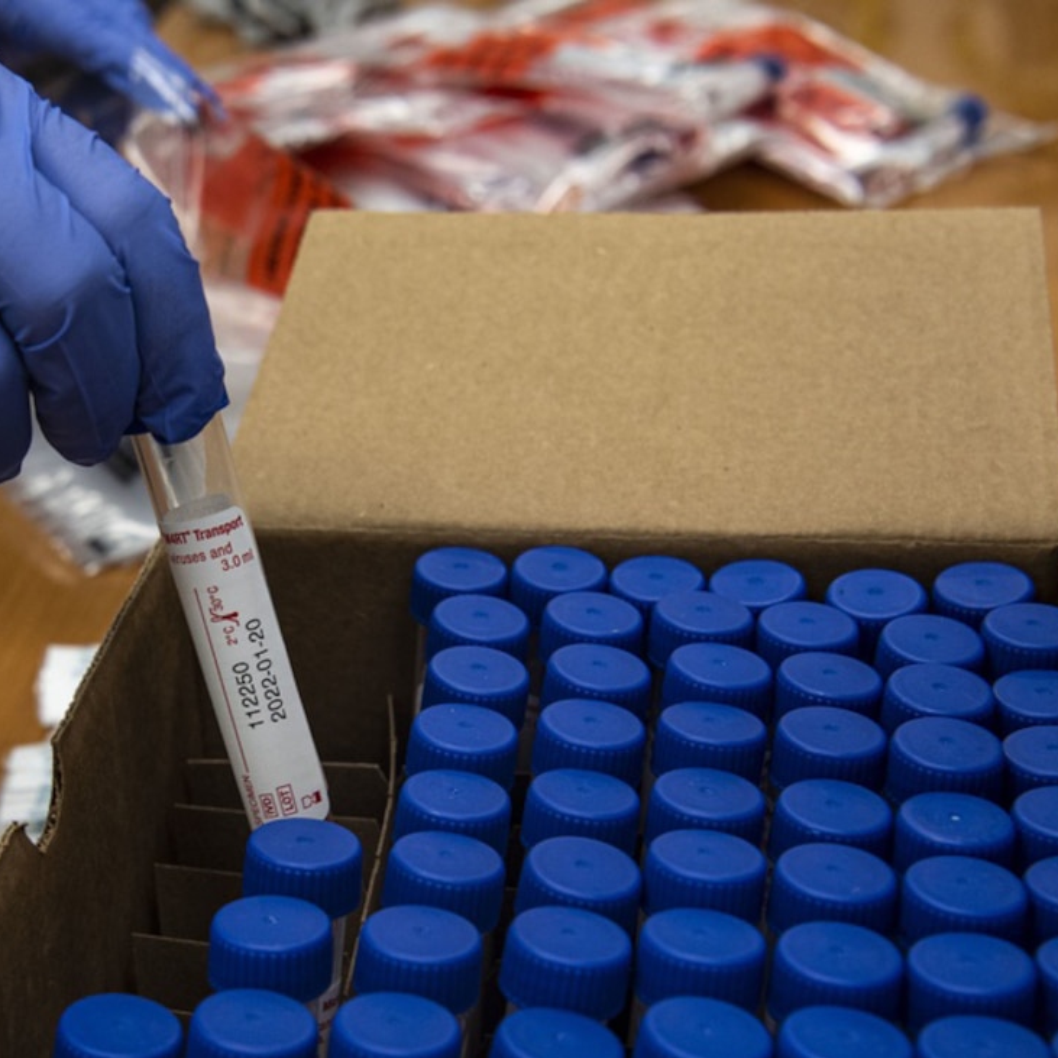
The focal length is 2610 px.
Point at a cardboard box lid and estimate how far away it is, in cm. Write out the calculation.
Pixel: (666, 382)
Endpoints: (261, 382), (1050, 382)
Apparent size = 1050 − 261 = 789 px
True size ≈ 15.6 cm
Distance from the camera = focal length × true size ÷ apparent size = 2610 × 15.6 ÷ 789 = 51.6 cm
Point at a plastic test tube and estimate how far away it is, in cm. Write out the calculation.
Pixel: (235, 625)
Endpoints: (178, 443), (290, 814)
Apparent size = √((290 − 178)² + (814 − 443)²) = 388 px
True size ≈ 6.7 cm
Distance from the camera = focal length × true size ÷ apparent size = 2610 × 6.7 ÷ 388 = 45.1 cm
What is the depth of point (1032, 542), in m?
0.482
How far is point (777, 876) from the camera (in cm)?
40.3
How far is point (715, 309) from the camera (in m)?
0.531
